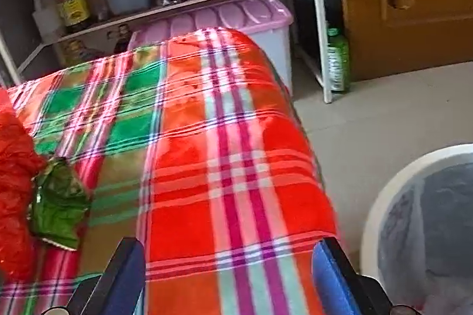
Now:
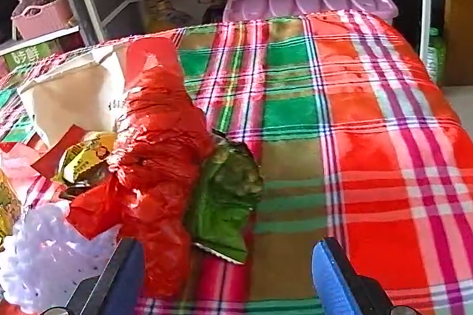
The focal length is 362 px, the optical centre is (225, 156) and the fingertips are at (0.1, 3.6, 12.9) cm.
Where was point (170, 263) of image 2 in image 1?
[12, 249]
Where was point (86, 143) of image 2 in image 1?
out of view
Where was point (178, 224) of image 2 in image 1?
[18, 221]
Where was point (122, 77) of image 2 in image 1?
out of view
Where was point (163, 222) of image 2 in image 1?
[4, 220]
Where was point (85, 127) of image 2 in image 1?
out of view
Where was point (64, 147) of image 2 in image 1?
out of view
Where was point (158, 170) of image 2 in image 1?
out of view
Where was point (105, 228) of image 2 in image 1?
out of view
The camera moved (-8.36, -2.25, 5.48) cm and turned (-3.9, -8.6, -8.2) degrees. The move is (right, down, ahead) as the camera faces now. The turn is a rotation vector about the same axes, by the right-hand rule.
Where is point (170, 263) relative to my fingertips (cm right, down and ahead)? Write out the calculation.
Same point in image 1: (12, 249)
Lens distortion: too large to triangulate
Depth ~ 16.1 cm
Right of the camera ~ -2.5 cm
Down from the camera ~ 4.9 cm
Offset = (right, down, depth) - fingertips = (-2.5, 4.9, 16.1) - (0.1, 3.6, 12.9) = (-2.6, 1.3, 3.2) cm
Between the fingers? no
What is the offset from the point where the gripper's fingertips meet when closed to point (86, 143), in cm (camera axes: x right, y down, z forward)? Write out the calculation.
Same point in image 1: out of view, so can't triangulate
Depth ~ 20.1 cm
Right of the camera ~ -8.2 cm
Down from the camera ~ -0.8 cm
Offset = (right, down, depth) - fingertips = (-8.2, -0.8, 20.1) - (0.1, 3.6, 12.9) = (-8.3, -4.4, 7.2) cm
Between the fingers? no
